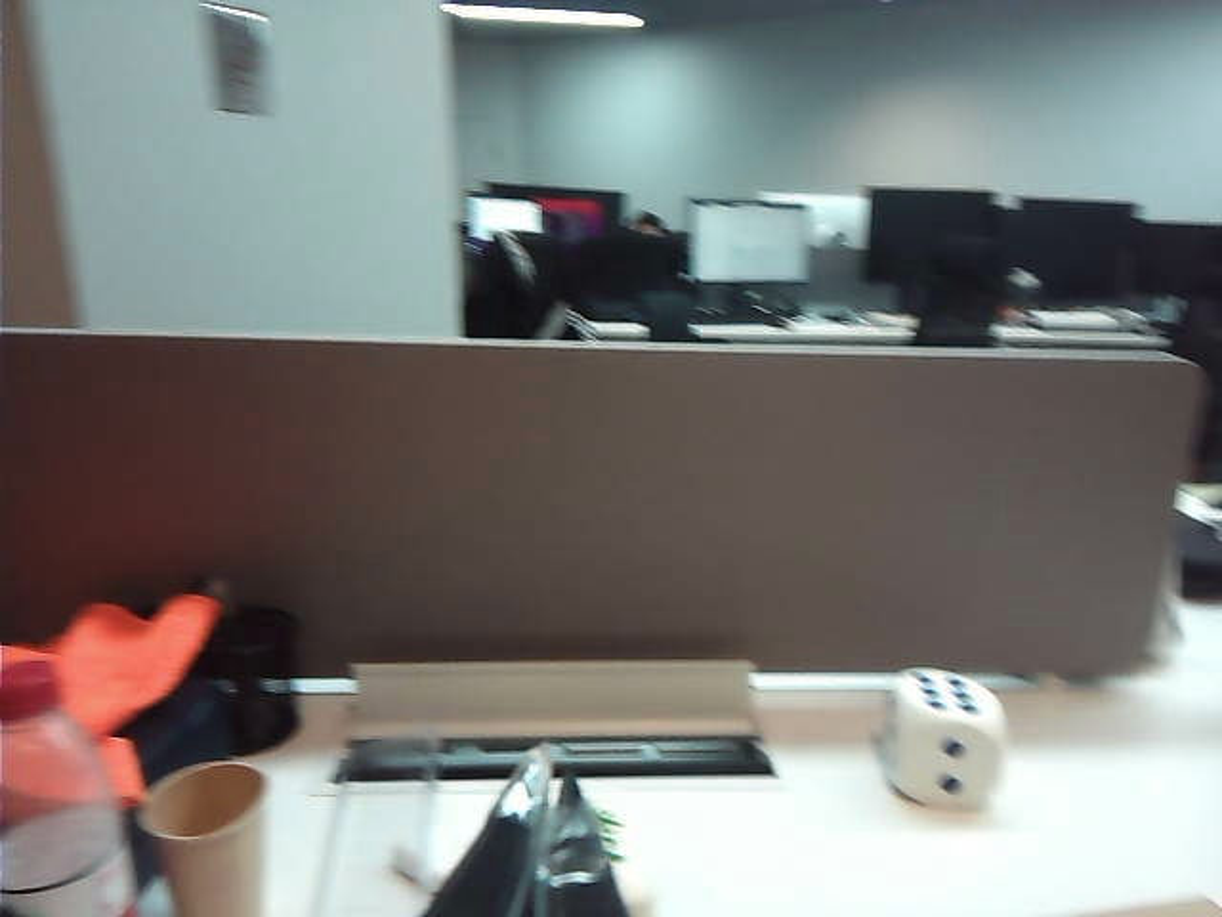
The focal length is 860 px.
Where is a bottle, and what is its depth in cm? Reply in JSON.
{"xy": [65, 860], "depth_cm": 43.5}
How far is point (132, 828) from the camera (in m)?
0.543
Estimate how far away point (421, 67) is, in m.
1.328
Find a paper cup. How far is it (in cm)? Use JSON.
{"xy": [201, 812], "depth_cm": 56.9}
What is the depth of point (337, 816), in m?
0.677
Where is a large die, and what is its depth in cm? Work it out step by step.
Pixel: (940, 740)
Edge pixels: (927, 802), (959, 674)
Size in pixels = sqrt((959 - 927)^2 + (802 - 674)^2) = 132 px
Actual size ≈ 10.9 cm
Depth = focal length * actual size / size in pixels = 860 * 10.9 / 132 = 71.0 cm
